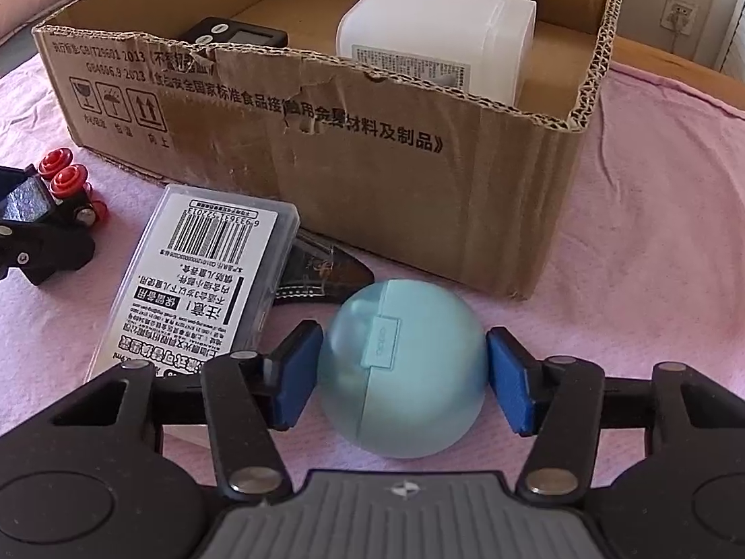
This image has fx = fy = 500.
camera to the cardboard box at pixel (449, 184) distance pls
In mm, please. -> About 146 millimetres.
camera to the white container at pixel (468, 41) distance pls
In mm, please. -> About 200 millimetres.
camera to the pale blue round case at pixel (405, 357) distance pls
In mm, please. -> About 121 millimetres.
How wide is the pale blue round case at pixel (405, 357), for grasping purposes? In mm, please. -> About 44 millimetres.
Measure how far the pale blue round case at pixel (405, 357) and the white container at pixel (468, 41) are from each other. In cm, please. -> About 14 centimetres.
